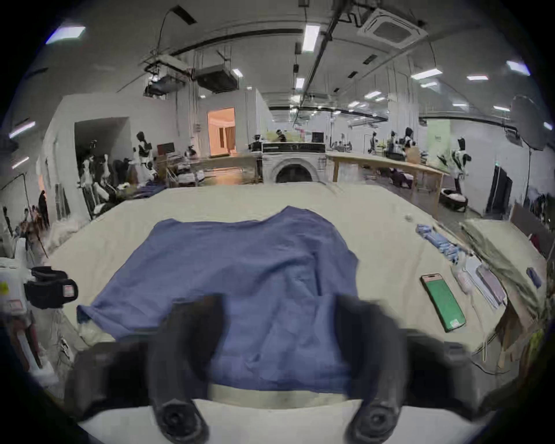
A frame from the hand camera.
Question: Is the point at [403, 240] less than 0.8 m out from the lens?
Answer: yep

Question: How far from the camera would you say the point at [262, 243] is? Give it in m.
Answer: 0.43 m

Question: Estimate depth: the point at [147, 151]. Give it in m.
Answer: 2.74 m

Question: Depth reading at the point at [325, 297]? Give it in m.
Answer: 0.28 m

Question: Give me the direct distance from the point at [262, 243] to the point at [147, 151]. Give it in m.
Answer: 4.08 m

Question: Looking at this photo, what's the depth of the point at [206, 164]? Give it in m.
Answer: 1.56 m

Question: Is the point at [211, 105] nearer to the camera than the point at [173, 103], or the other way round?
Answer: the point at [173, 103]

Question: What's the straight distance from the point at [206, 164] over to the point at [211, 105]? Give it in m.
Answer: 5.53 m

